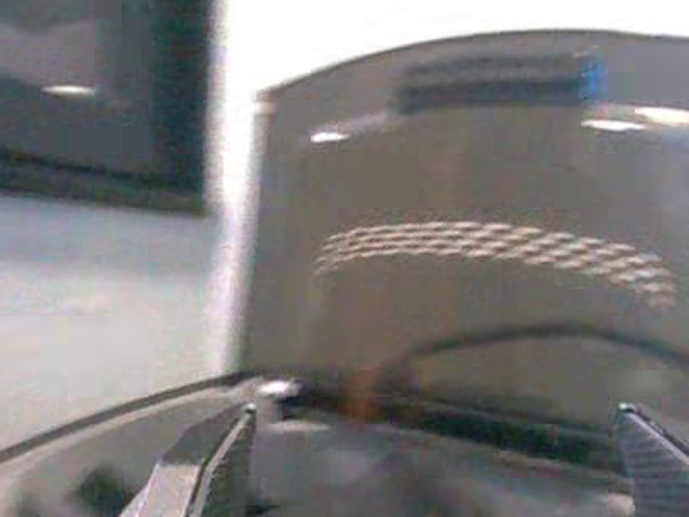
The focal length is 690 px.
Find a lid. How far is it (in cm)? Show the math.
Pixel: (546, 225)
Opposite edges: (498, 409), (556, 33)
Span in pixels = √((556 − 498)² + (409 − 33)²) = 380 px
Real span ≈ 27.1 cm
Distance = focal length × real span / span in pixels = 690 × 27.1 / 380 = 49.2 cm
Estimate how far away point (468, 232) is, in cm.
51.8
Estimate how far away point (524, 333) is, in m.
0.50
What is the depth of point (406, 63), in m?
0.53
